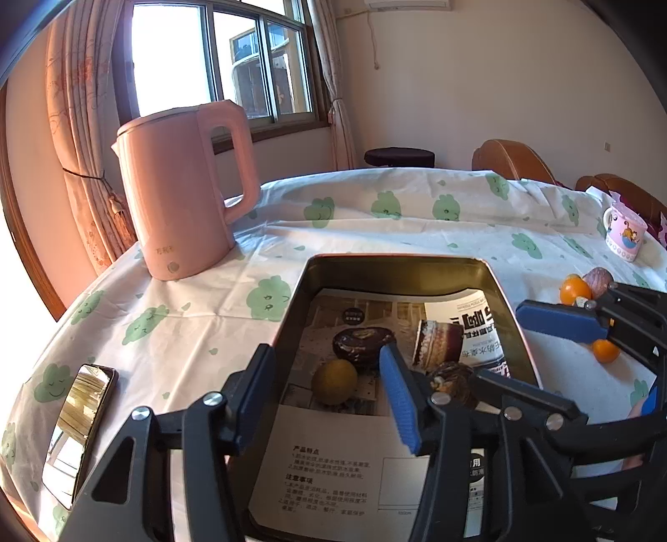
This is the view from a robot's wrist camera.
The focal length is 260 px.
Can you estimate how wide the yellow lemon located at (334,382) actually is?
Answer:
2.7 cm
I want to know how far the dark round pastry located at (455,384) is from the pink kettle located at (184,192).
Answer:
32.4 cm
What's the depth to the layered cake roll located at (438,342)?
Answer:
14.6 cm
